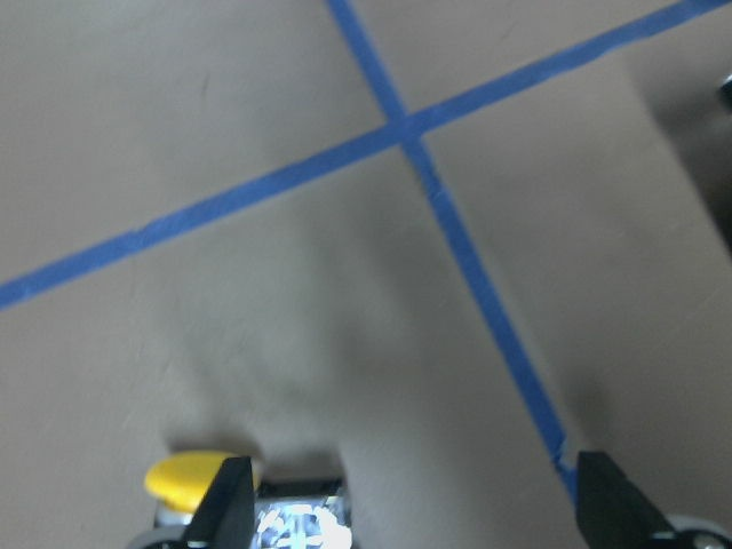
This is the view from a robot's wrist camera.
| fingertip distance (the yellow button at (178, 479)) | 8 cm. |
